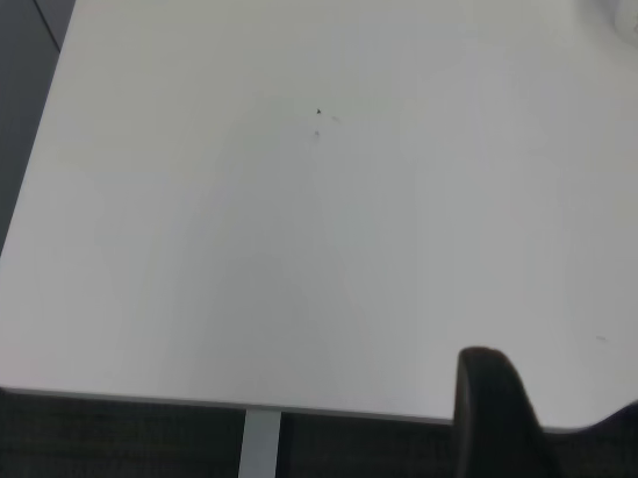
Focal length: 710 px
What's the z-distance of pixel (561, 83) from the camera?
A) 285 mm
B) 1171 mm
C) 578 mm
D) 2372 mm
=> C) 578 mm
please estimate depth for pixel (438, 209)
A) 51 mm
B) 532 mm
C) 111 mm
D) 243 mm
=> B) 532 mm
Estimate the true distance between pixel (561, 83) and pixel (198, 123).
A) 109 mm
B) 485 mm
C) 180 mm
D) 295 mm
=> D) 295 mm
Where along the depth axis is pixel (442, 61), counting from the camera?
A) 134 mm
B) 281 mm
C) 590 mm
D) 1239 mm
=> C) 590 mm
Estimate how far from the lens pixel (436, 171) is.
A) 316 mm
B) 546 mm
=> B) 546 mm
When you look at this picture and think about how far things are from the camera, which would you say is nearer, pixel (266, 12) or pixel (576, 425)?
A) pixel (576, 425)
B) pixel (266, 12)
=> A) pixel (576, 425)
What distance separates pixel (442, 61) from pixel (438, 209)?
A) 139 mm
B) 74 mm
=> A) 139 mm
